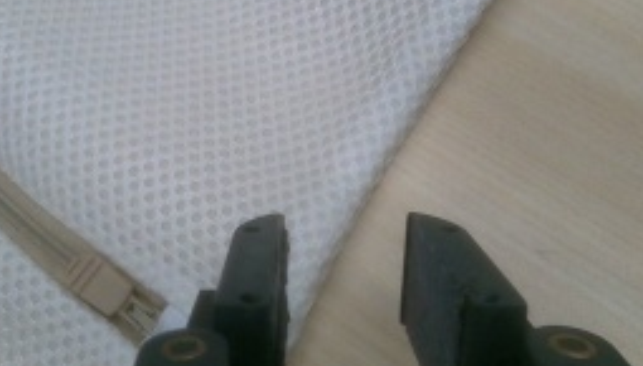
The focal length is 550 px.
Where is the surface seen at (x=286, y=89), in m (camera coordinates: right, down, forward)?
(-0.010, -0.025, 0.147)

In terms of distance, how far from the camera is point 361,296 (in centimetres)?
13.1

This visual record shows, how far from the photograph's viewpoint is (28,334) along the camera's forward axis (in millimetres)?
119

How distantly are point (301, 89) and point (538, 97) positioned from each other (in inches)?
2.36

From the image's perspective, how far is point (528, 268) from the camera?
0.13m

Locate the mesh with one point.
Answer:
(177, 71)

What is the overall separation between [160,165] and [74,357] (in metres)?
0.05

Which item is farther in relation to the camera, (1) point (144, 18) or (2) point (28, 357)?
(1) point (144, 18)

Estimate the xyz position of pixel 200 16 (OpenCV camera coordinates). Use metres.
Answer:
(-0.034, -0.047, 0.156)

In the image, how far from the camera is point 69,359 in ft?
0.38

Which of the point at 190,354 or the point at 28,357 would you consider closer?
the point at 190,354

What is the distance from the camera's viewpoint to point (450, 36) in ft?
0.47

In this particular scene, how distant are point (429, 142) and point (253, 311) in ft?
0.27

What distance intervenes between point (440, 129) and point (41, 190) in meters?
0.11

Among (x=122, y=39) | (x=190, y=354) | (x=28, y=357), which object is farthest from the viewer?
(x=122, y=39)

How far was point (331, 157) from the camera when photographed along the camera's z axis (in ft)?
0.46

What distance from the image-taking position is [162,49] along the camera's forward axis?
0.15 meters

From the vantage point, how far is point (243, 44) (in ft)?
0.50
